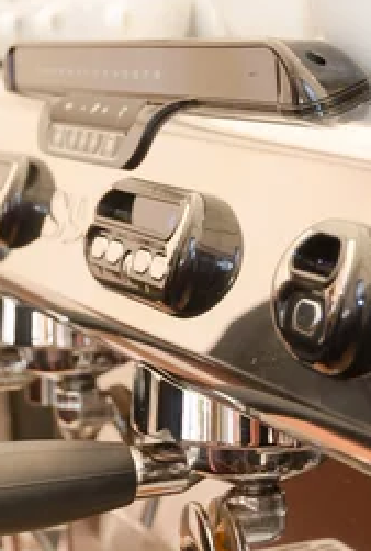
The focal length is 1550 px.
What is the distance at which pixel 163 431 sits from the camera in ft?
2.32

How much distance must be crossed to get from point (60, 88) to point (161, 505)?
0.52 metres

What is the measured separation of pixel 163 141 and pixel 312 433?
0.73 feet

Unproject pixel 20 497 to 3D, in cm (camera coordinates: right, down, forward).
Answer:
(-7, 10, 70)

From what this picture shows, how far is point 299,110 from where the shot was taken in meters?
0.60

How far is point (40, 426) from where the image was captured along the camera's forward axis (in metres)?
1.72

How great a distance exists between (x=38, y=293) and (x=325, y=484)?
0.33m

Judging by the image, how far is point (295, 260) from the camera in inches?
19.5

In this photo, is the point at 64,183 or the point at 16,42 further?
the point at 16,42

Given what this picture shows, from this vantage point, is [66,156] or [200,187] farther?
[66,156]

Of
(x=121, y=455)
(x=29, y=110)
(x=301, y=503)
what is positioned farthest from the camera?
(x=301, y=503)

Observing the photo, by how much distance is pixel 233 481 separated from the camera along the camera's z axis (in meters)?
0.70

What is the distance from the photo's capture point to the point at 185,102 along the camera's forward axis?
0.70 metres

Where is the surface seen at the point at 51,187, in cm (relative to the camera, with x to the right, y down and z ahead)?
(-7, -5, 82)

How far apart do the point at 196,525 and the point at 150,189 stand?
0.54ft

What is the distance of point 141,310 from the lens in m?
0.65

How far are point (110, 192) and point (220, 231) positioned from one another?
135mm

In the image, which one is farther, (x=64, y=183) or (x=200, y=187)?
(x=64, y=183)

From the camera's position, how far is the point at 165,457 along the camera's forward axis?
0.74 metres

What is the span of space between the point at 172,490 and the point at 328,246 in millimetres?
287

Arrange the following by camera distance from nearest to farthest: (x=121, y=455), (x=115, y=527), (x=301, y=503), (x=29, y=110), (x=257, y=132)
(x=257, y=132) < (x=121, y=455) < (x=29, y=110) < (x=301, y=503) < (x=115, y=527)

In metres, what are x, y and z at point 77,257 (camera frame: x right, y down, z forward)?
(-0.05, -0.01, 0.76)

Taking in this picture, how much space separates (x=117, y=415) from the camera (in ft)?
3.26
